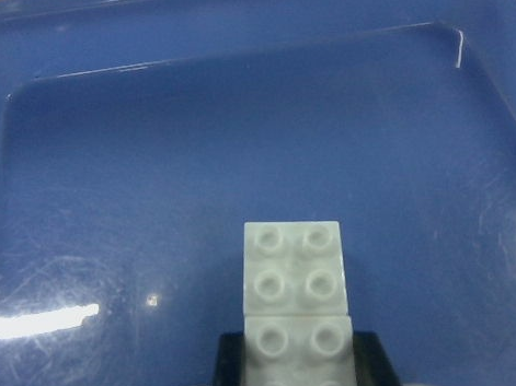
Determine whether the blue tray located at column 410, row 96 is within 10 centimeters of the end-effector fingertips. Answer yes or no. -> no
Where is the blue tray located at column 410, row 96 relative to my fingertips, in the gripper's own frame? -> 5.3 centimeters right, then 8.9 centimeters up, then 7.3 centimeters forward
